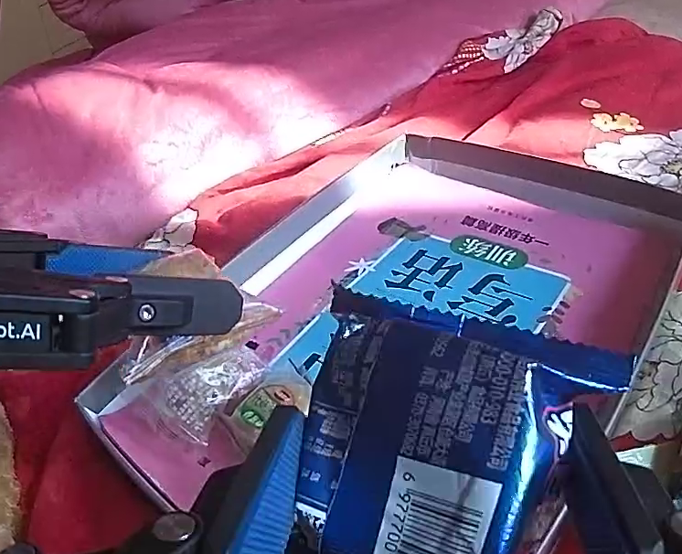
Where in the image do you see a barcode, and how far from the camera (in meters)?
(438,528), 0.094 meters

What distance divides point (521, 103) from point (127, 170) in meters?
0.351

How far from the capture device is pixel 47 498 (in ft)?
0.836

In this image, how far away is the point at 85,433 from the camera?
28.2 centimetres

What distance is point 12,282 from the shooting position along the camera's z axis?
5.18 inches

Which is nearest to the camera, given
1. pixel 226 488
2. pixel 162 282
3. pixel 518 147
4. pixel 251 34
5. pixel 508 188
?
pixel 226 488

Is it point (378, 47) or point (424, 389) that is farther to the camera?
point (378, 47)

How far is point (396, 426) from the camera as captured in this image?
0.105 metres

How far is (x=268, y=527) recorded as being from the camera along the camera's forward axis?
0.090 m

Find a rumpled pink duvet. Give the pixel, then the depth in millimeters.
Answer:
(295, 17), 619 millimeters

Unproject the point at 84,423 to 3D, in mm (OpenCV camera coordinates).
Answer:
(-148, 81, 287)

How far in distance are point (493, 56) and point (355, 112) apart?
19.0 centimetres

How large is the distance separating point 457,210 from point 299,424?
28.1 cm

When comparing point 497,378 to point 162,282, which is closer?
point 497,378

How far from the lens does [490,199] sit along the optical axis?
37.2 centimetres

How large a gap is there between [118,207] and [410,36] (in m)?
0.360

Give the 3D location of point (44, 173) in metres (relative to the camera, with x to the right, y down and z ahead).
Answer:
(-0.241, -0.080, 0.400)

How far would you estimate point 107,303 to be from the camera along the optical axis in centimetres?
14.6

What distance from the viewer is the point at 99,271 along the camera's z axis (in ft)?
0.713
